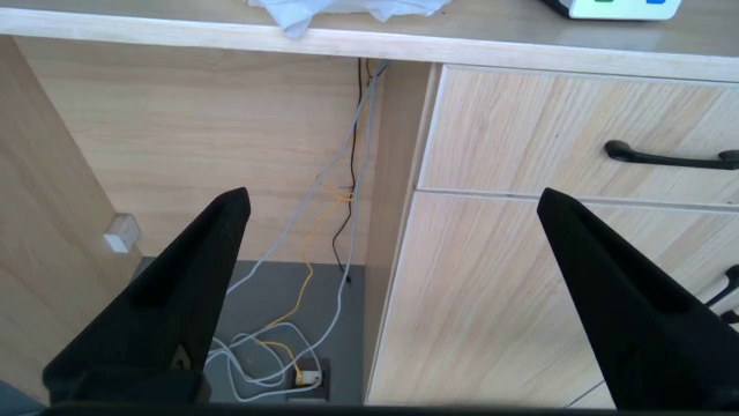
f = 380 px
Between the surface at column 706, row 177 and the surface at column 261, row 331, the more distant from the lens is the surface at column 261, row 331.
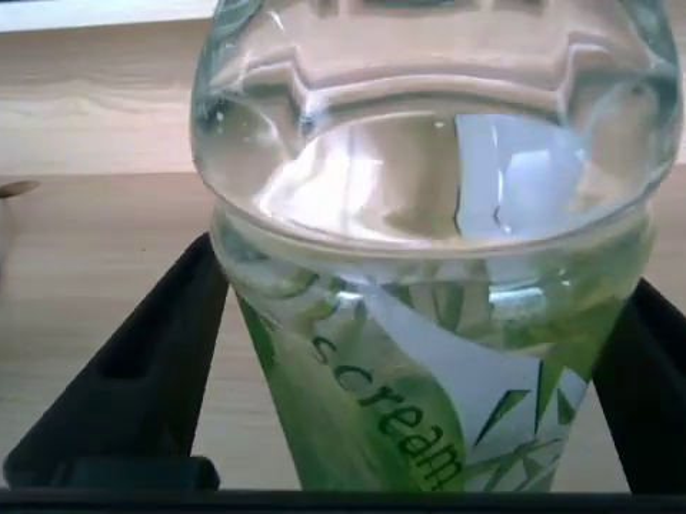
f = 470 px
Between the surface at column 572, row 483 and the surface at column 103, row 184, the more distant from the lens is the surface at column 103, row 184.
